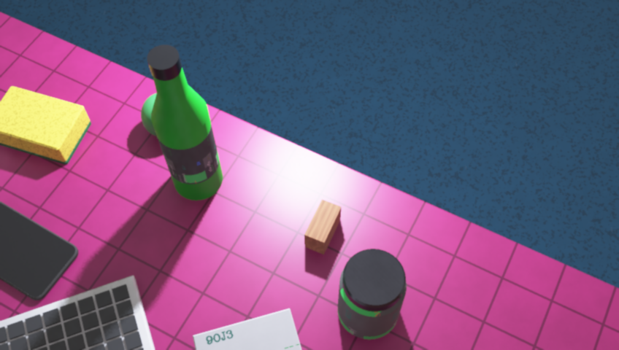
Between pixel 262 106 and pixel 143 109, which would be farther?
pixel 262 106

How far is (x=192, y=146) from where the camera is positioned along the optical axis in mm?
750

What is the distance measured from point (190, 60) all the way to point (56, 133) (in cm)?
115.1

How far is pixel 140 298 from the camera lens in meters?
0.783

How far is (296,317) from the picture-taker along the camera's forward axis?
0.776 metres

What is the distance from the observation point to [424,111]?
187.8cm

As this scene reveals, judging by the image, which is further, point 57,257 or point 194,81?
point 194,81

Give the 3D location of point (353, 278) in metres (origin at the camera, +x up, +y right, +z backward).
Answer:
(-0.101, 0.043, -0.692)

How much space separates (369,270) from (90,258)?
1.091 feet

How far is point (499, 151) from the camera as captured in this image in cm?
181.5

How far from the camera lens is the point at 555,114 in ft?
6.136

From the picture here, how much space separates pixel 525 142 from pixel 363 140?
1.377ft

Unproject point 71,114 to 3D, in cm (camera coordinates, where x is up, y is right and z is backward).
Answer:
(7.5, -29.2, -86.9)

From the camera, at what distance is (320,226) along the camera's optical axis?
79.5 cm

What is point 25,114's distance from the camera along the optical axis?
86.9cm

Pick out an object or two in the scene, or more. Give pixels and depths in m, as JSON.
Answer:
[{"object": "bottle", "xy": [183, 127], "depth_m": 0.724}, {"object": "jar", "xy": [371, 293], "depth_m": 0.684}]

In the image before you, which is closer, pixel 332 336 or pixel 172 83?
pixel 172 83
